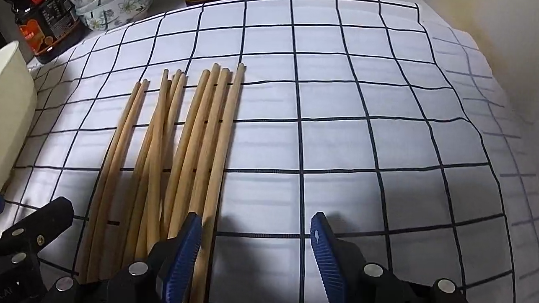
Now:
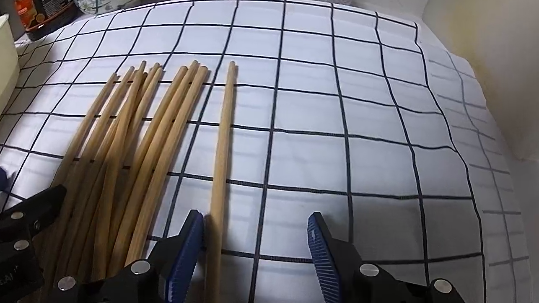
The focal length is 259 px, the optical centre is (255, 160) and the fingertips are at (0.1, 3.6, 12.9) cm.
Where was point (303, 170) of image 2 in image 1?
[332, 153]
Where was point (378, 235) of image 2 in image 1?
[407, 205]
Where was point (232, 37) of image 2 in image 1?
[246, 38]
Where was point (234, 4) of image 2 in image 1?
[242, 5]
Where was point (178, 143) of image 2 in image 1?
[214, 141]
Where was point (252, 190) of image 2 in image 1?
[288, 176]
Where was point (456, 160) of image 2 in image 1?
[470, 129]
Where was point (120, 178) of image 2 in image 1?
[163, 180]
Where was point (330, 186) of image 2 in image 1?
[359, 165]
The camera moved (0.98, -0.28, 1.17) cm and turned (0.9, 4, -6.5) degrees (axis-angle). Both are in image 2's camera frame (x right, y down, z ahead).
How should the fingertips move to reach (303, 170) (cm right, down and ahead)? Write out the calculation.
Same point in image 1: (332, 153)
Lens distortion: too large to triangulate
Depth by eye ≈ 14.5 cm
Right of the camera = (x - centre x) · depth / focal length = (303 - 255) · 14.5 / 259 = 2.7 cm
Down from the camera = (y - centre y) · depth / focal length = (170 - 160) · 14.5 / 259 = 0.6 cm
Offset = (right, down, depth) - fingertips = (2.7, 0.6, 14.5) - (0.1, 3.6, 12.9) = (2.6, -3.0, 1.6) cm
If I closed now, would that point be between the fingertips? no
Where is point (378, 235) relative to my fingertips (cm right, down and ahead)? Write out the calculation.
Same point in image 1: (407, 205)
Lens distortion: large, but it mostly cancels out here
Without the rotation = (407, 205) rotated by (-0.9, -4, 6.5) degrees = (378, 223)
Parallax in y = 223 - 235 = -12 px
Pixels from centre = 223 - 160 = 63 px
Depth = (focal length · move down - pixels from centre · move ahead) / parallax = (259 · (-0.28) - 63 · 1.17) / (-12) = (-72.52 - 73.71) / (-12) = -146.23 / (-12) = 12.2 cm
Right of the camera ≈ 6.5 cm
Down from the camera ≈ 3.9 cm
Offset = (right, down, depth) - fingertips = (6.5, 3.9, 12.2) - (0.1, 3.6, 12.9) = (6.4, 0.3, -0.7) cm
If I closed now, would that point be between the fingertips? no
